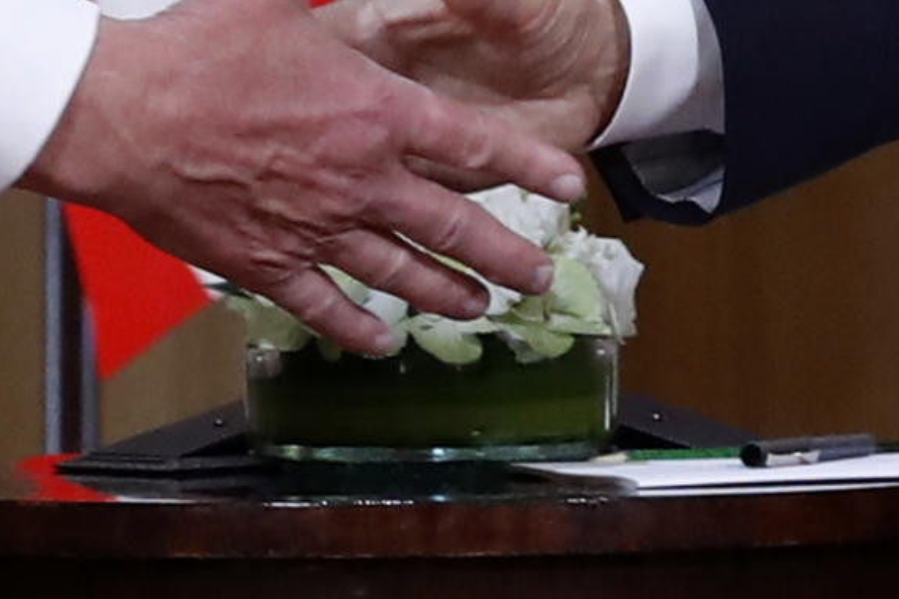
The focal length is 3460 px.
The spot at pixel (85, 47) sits 1.59 metres from the camera.
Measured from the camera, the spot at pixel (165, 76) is 1.59 metres away.
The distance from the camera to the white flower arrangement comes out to 1.53 metres.
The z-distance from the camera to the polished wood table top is 1.35 metres.
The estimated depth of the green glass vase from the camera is 1.50 metres.
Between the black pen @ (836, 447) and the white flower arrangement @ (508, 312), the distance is 0.16 metres.
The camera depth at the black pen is 1.53 metres.
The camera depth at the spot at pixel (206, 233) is 1.60 metres.
